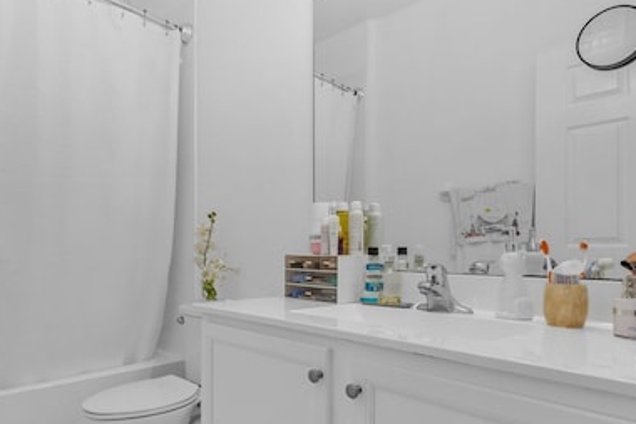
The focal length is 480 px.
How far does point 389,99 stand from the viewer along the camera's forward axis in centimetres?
157

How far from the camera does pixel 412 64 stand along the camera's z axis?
5.02 feet

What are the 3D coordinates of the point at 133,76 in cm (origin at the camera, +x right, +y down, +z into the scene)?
(-89, -65, 223)

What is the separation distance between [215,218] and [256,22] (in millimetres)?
850

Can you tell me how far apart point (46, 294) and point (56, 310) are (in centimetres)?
9

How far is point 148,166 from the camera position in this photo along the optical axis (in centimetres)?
225

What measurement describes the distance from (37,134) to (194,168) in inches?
28.5

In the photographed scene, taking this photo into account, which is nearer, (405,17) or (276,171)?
(405,17)

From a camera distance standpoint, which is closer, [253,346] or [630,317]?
[630,317]

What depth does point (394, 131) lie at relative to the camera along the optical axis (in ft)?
5.08

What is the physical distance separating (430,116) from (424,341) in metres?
0.79

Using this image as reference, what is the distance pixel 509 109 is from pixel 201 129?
144 cm

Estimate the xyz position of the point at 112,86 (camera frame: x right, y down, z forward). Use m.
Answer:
(-0.97, -0.59, 2.16)

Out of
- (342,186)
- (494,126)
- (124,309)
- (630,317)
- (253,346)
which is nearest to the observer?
(630,317)

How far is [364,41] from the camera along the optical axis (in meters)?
1.65

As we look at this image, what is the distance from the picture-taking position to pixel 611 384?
2.16 feet

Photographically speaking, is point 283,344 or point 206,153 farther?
point 206,153

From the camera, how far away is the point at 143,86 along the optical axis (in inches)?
89.2

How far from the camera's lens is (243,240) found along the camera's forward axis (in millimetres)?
2034

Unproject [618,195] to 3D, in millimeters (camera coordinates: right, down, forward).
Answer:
(638, -29, 1153)

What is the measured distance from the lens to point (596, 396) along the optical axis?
69 centimetres

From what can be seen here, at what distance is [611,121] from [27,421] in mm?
2161

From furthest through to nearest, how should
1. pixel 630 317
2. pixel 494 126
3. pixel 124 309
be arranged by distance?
1. pixel 124 309
2. pixel 494 126
3. pixel 630 317
